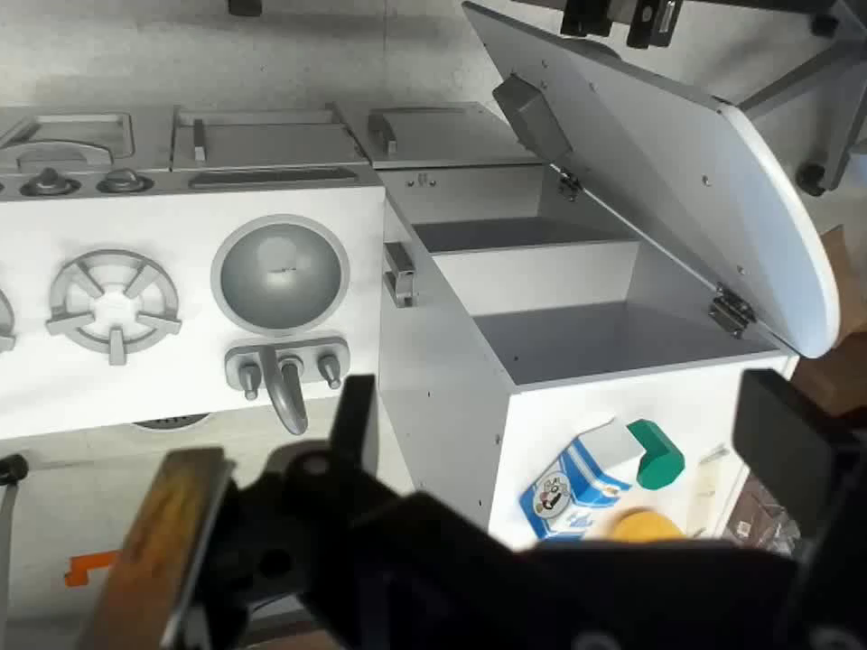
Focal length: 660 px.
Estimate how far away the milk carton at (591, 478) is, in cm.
52.5
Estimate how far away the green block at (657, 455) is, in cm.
51.0
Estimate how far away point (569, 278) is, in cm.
73.1
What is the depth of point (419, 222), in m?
0.918
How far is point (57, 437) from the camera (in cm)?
136.7
